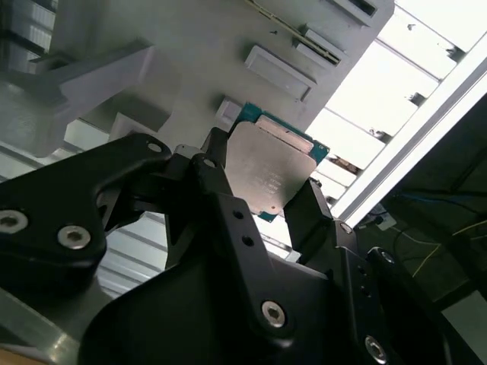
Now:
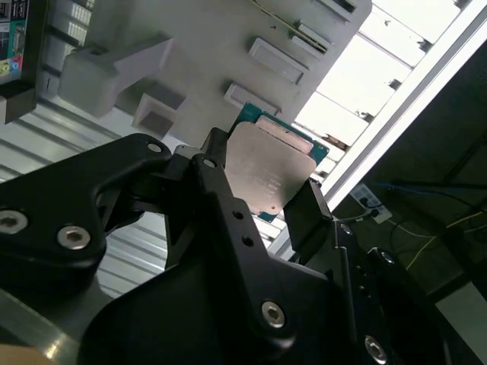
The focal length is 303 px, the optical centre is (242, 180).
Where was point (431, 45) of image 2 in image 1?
[464, 53]
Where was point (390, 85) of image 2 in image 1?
[412, 100]
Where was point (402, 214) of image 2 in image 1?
[407, 222]
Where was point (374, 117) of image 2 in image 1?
[391, 137]
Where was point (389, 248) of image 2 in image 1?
[393, 255]
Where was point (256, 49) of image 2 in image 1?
[253, 59]
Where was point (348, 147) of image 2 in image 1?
[361, 171]
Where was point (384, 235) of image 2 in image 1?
[388, 242]
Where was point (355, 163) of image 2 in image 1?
[368, 190]
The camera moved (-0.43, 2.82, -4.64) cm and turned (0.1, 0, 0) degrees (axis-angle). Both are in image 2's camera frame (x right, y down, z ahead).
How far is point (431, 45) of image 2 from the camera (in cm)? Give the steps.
In image 1: (464, 53)
Lens distortion: small
Corrected for the turn = (464, 53) rotated by (-0.1, 0, 0) degrees = (464, 54)
Disparity in x = 464 - 431 = 33 px
Pixels from centre = 464 - 242 = 222 px
Depth = (focal length * move right - pixels from centre * move ahead) / disparity = (303 * (-0.43) - 222 * (-4.64)) / 33 = (-130.29 - (-1030.08)) / 33 = 899.79 / 33 = 27.3 cm
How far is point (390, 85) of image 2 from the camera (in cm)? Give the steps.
In image 1: (412, 100)
Lens distortion: small
Corrected for the turn = (412, 100) rotated by (-0.1, 0, 0) degrees = (412, 101)
Disparity in x = 412 - 390 = 22 px
Pixels from centre = 412 - 242 = 170 px
Depth = (focal length * move right - pixels from centre * move ahead) / disparity = (303 * (-0.43) - 170 * (-4.64)) / 22 = (-130.29 - (-788.8)) / 22 = 658.51 / 22 = 29.9 cm
